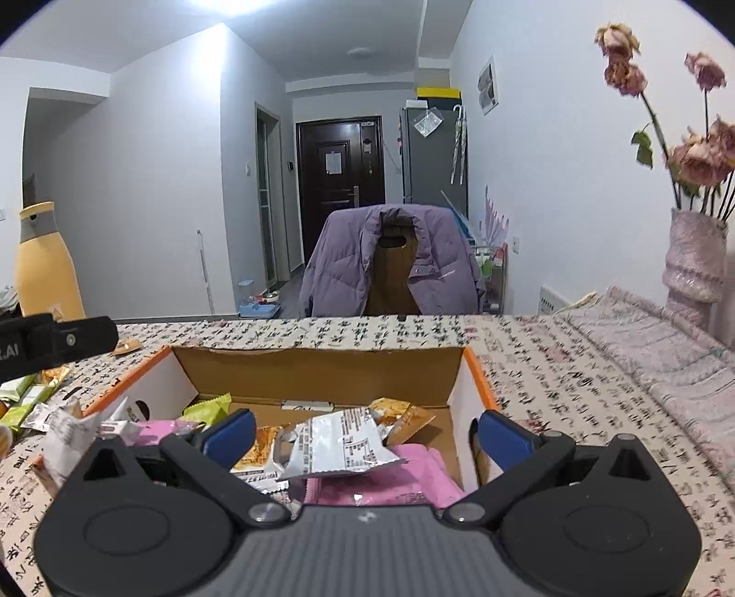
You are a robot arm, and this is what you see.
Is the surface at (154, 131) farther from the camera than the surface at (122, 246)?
no
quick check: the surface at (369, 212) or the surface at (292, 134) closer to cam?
the surface at (369, 212)
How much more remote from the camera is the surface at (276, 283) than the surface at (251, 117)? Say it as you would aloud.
one hundred five centimetres
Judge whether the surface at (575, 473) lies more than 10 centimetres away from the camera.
no
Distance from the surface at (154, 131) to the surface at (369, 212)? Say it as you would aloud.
two hundred forty-seven centimetres
